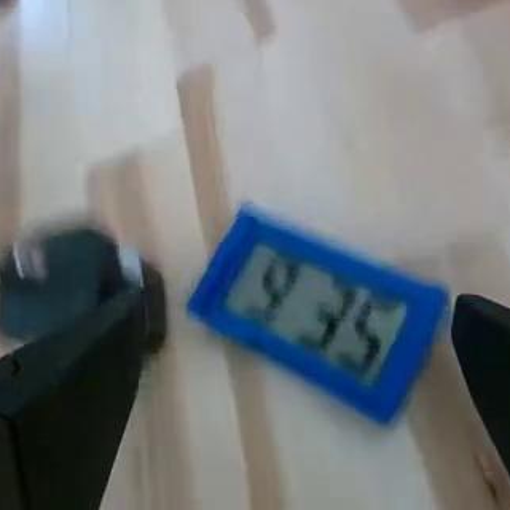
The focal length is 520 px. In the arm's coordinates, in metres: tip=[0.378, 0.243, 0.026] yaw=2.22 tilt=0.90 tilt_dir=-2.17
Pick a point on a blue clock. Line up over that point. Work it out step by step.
Blue clock: pixel (340, 317)
Going straight down, the gripper lands at: (334, 342)
Offset right in the image: about 0.001 m
Offset up in the image: about 0.007 m
Image right, in the arm's axes = (cos(yaw), sin(yaw)) = (cos(2.22), sin(2.22)) = (-0.605, 0.797)
Image up, in the arm's axes = (-sin(yaw), cos(yaw)) = (-0.797, -0.605)
Move = offset right * image right + offset up * image up = 0.001 * (-0.605, 0.797) + 0.007 * (-0.797, -0.605) = (-0.006, -0.003) m
New position = tip + move = (0.378, 0.243) + (-0.006, -0.003) = (0.372, 0.240) m
Length of the move = sqrt((-0.006)^2 + (-0.003)^2) = 0.007 m
Lined up before moving (within 0.02 m)? 0.007 < 0.02, so yes
